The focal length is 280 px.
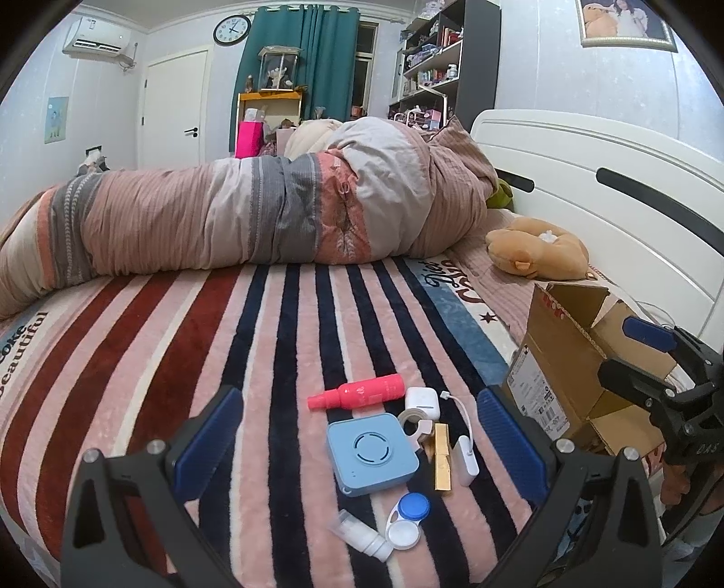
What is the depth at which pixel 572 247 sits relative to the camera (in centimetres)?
54.6

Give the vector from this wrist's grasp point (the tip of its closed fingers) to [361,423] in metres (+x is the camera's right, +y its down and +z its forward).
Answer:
(0.000, 0.089, 0.146)

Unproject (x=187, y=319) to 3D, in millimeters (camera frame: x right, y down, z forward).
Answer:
(-304, 23, 418)

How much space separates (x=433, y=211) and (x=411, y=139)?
0.593 feet

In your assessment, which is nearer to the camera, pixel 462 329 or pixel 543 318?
pixel 543 318

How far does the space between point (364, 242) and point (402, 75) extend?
94.91 inches

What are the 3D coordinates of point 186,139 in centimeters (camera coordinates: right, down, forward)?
(-190.3, -180.9, 215.9)

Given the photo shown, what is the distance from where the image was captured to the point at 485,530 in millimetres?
188

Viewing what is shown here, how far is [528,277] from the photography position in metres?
0.532

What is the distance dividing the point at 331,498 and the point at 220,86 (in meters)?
3.334

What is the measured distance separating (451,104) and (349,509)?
1.935 m

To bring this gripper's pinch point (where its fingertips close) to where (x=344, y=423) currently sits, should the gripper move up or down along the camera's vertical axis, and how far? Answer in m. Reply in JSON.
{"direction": "down", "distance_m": 0.089}

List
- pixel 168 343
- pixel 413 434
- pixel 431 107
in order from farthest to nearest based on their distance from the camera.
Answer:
pixel 431 107, pixel 168 343, pixel 413 434

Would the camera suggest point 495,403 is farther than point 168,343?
No

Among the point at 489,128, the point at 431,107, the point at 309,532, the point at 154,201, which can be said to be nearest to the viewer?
the point at 309,532

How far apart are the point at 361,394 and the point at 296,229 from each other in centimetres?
38.6

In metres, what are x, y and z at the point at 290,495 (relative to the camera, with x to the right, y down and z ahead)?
(-0.068, 0.182, 0.217)

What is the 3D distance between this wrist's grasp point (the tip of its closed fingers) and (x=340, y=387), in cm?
20.1

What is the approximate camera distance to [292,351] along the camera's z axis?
39.5 cm

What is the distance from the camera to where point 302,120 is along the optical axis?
226.1 cm

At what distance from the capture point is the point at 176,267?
51.8cm

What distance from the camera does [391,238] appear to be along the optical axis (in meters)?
0.630

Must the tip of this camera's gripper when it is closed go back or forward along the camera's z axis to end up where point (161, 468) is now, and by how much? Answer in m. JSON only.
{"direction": "back", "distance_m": 0.079}

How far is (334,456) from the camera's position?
9.41 inches

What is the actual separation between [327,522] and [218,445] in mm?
191

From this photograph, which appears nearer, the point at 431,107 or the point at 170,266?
the point at 170,266

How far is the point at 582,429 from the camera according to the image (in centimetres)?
19.1
